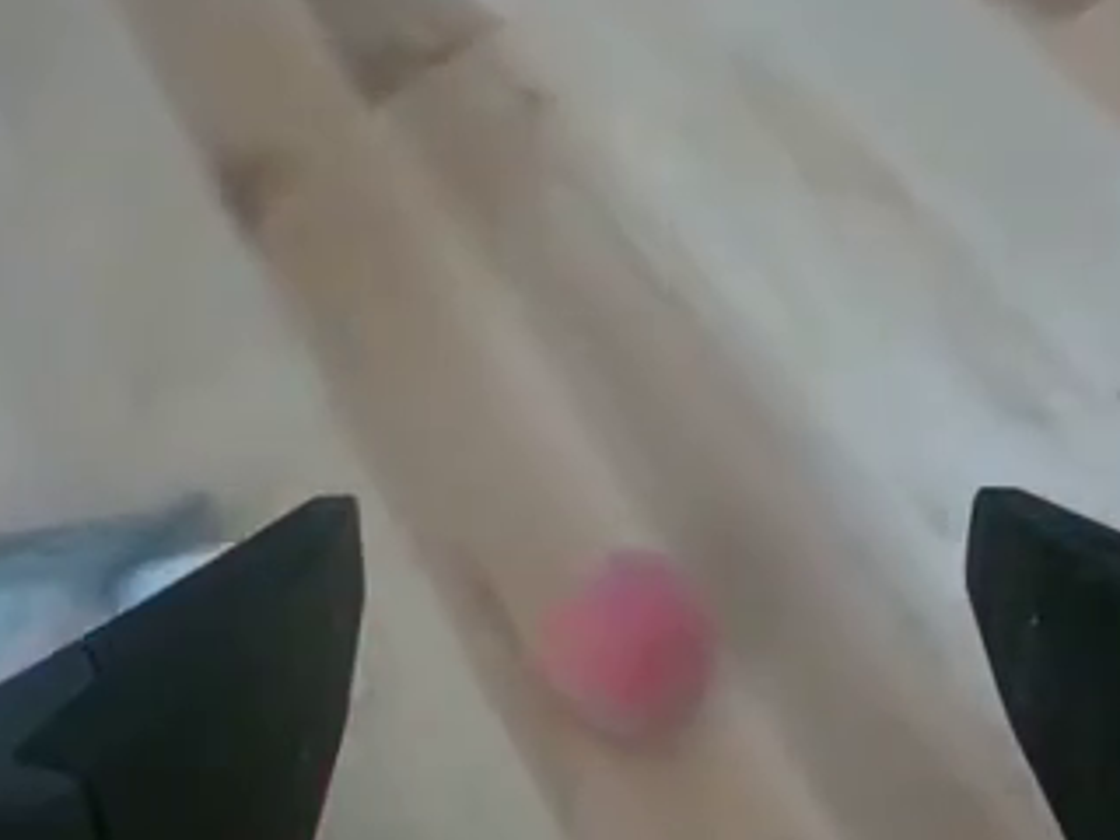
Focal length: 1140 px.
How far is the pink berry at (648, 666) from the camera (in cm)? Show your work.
True size: about 3.4 cm
Edges: (575, 586), (693, 715)
Size in pixels = sqrt((693 - 575)^2 + (715 - 586)^2) = 175 px
Depth = focal length * true size / size in pixels = 1140 * 3.4 / 175 = 22.1 cm
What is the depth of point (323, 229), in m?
0.28
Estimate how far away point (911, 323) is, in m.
0.23
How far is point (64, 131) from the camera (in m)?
0.31
